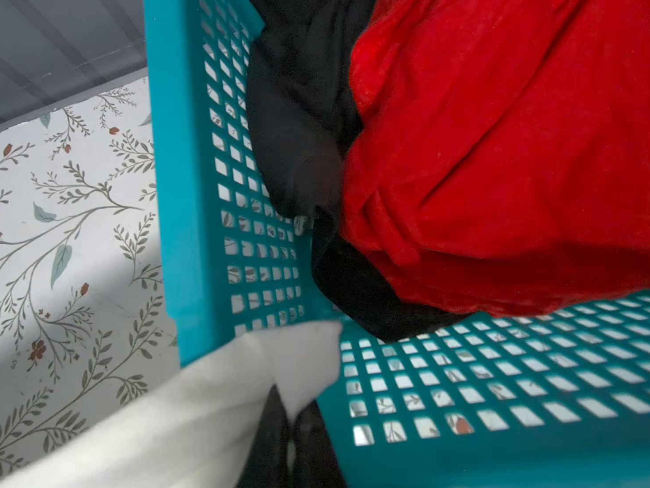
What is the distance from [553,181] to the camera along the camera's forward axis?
0.535 ft

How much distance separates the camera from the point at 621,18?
151 mm

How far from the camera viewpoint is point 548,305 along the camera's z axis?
165 millimetres

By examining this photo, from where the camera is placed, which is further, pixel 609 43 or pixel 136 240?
pixel 136 240

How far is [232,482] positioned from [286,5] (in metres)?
0.213

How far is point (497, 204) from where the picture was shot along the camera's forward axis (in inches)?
6.49

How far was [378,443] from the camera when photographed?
3.79 inches

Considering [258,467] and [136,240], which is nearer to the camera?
[258,467]

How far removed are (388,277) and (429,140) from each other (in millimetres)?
72

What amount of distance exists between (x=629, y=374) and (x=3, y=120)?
0.480 m

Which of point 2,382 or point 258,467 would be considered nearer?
point 258,467

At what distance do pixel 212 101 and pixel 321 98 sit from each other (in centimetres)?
6.6

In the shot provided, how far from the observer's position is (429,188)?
0.162 m

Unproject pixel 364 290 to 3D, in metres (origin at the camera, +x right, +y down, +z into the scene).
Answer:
(0.022, 0.025, 0.176)

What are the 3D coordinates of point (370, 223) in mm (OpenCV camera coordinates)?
(24, -11, 167)

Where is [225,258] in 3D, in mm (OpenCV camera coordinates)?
(-39, 5, 113)

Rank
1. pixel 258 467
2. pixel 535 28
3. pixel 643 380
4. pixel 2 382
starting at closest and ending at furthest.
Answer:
pixel 258 467 < pixel 643 380 < pixel 535 28 < pixel 2 382

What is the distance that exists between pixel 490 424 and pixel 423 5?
0.175m

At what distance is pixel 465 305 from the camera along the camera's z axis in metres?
0.167

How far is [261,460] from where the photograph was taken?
0.064 metres

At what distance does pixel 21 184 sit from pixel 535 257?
377 millimetres

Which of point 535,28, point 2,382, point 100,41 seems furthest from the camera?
point 100,41

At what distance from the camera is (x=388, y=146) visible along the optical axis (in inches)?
6.18
